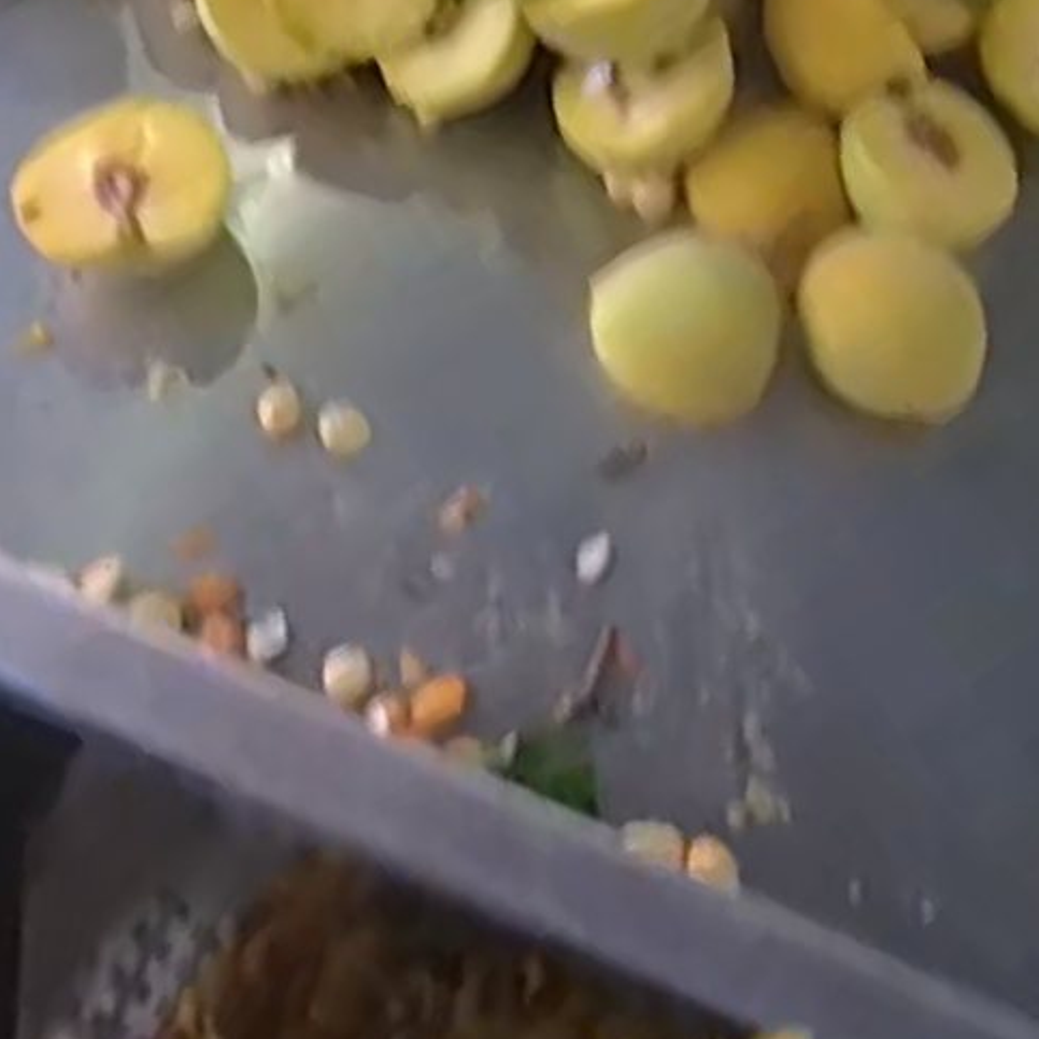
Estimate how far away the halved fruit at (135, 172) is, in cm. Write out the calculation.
Endpoints: (9, 185), (231, 185)
Actual size ≈ 7.1 cm
Apparent size = 231 − 9 = 222 px
Focal length ≈ 1540 px
Depth = focal length × actual size ÷ apparent size = 1540 × 7.1 ÷ 222 = 49.3 cm
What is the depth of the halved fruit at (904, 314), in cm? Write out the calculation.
Endpoints: (895, 233), (895, 420)
Actual size ≈ 5.9 cm
Apparent size = 420 − 233 = 187 px
Depth = focal length × actual size ÷ apparent size = 1540 × 5.9 ÷ 187 = 48.6 cm
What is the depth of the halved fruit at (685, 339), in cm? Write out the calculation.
Endpoints: (688, 228), (688, 425)
Actual size ≈ 6.1 cm
Apparent size = 425 − 228 = 197 px
Depth = focal length × actual size ÷ apparent size = 1540 × 6.1 ÷ 197 = 47.7 cm
